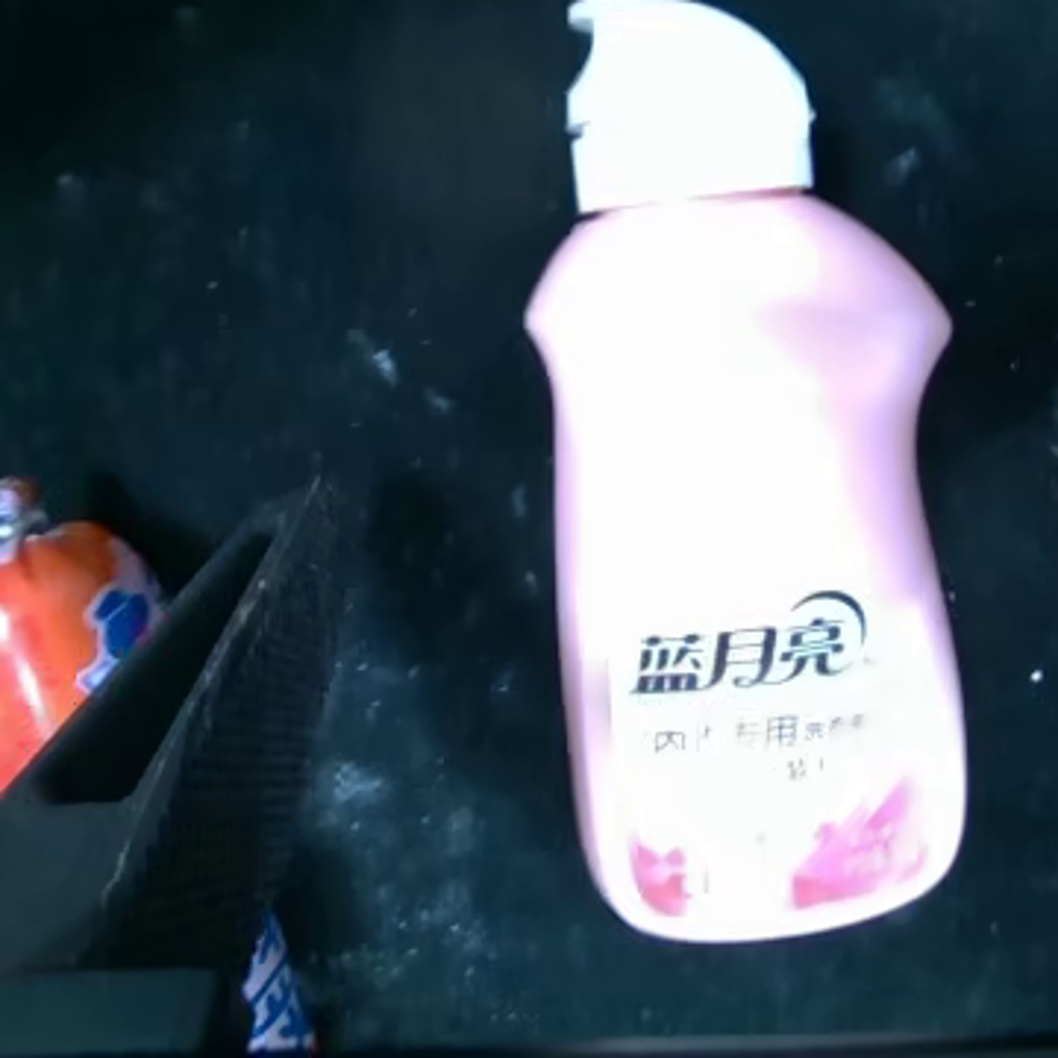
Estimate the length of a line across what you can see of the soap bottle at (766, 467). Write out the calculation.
True span ~ 4.5 cm
Opposite edges: (556, 475), (914, 462)
Span in pixels = sqrt((914 - 556)**2 + (475 - 462)**2) = 358 px
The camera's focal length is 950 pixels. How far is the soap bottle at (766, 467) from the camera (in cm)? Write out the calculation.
Depth = focal length * true span / span in pixels = 950 * 4.5 / 358 = 11.9 cm
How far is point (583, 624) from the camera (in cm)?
11.8
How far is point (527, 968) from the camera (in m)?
0.158
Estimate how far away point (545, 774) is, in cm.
15.0
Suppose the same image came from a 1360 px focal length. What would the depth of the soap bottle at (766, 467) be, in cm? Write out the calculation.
Depth = focal length * true span / span in pixels = 1360 * 4.5 / 358 = 17.1 cm
